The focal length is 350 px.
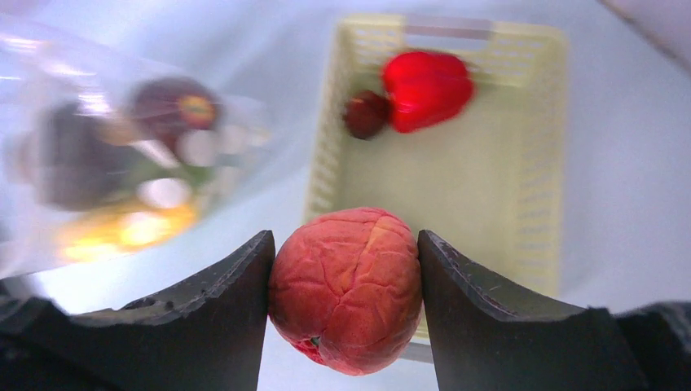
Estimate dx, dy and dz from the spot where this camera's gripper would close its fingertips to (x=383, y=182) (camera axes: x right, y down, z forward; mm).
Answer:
(39, -33, 232)

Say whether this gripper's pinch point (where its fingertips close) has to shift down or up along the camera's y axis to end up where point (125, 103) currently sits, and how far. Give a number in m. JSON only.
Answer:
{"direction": "up", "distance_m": 0.085}

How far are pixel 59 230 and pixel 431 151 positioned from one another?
1.107 feet

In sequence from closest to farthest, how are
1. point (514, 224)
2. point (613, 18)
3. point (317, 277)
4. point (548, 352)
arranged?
point (548, 352), point (317, 277), point (514, 224), point (613, 18)

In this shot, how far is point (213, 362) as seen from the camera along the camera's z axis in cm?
7.8

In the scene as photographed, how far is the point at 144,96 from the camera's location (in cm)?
26.3

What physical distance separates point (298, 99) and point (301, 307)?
13.07 inches

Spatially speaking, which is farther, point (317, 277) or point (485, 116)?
point (485, 116)

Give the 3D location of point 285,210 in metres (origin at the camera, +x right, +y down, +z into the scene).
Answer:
(-0.070, 0.015, 0.391)

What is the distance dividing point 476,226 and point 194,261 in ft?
1.02

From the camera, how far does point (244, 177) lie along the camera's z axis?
40.1cm

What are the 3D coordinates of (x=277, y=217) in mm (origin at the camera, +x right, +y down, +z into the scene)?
(-79, 23, 390)

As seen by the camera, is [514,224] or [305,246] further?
[514,224]

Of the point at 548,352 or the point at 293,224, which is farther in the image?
the point at 293,224

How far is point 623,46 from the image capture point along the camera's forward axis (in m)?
0.38

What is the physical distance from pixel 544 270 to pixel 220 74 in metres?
0.41

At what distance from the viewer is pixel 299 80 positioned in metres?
0.41

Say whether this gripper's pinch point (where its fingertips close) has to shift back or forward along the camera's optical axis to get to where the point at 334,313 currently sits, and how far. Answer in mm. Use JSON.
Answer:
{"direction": "back", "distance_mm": 35}

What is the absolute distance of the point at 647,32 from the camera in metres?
0.38

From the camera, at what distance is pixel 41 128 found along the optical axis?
237 millimetres

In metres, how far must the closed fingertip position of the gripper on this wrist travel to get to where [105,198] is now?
0.21

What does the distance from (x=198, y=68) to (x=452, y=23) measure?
30.2 centimetres

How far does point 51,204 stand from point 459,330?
0.953 feet

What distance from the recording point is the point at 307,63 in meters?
0.42

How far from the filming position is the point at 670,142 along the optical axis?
0.36 metres

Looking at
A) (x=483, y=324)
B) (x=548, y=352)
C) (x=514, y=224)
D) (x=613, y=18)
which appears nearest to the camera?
(x=548, y=352)

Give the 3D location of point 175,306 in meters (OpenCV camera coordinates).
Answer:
(-0.035, 0.022, 0.070)
